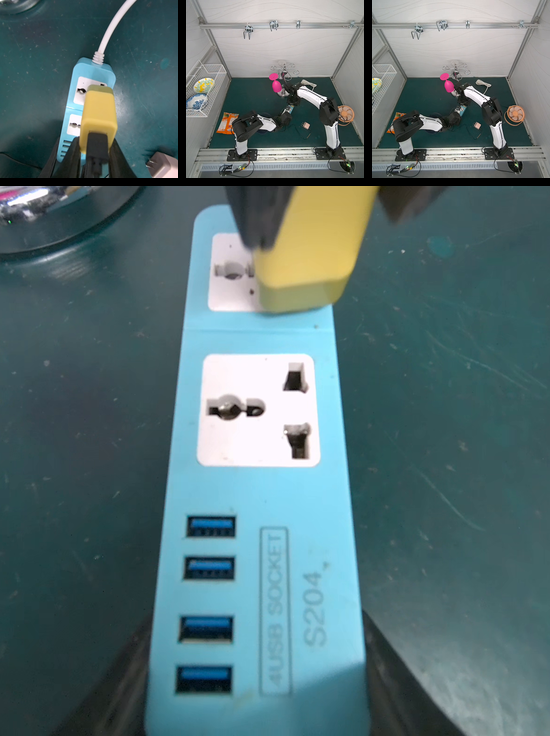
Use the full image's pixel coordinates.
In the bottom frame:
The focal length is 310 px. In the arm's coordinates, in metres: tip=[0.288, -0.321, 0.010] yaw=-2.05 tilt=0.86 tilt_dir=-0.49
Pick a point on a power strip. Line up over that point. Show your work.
Power strip: at (266, 486)
Where the gripper would land: (260, 626)
Offset right in the picture ≈ 0.002 m
Offset up in the picture ≈ 0.033 m
Picture right, in the arm's axes = (cos(yaw), sin(yaw)) = (cos(-2.05), sin(-2.05)) = (-0.461, -0.887)
Picture up, in the arm's axes = (-sin(yaw), cos(yaw)) = (0.887, -0.461)
Move = offset right * picture right + offset up * picture up = 0.002 * (-0.461, -0.887) + 0.033 * (0.887, -0.461) = (0.028, -0.017) m
New position = tip + move = (0.288, -0.321) + (0.028, -0.017) = (0.316, -0.338) m
Length of the move = sqrt(0.028^2 + (-0.017)^2) = 0.033 m
Lined up before the move (within 0.02 m)? 0.033 >= 0.02, so no
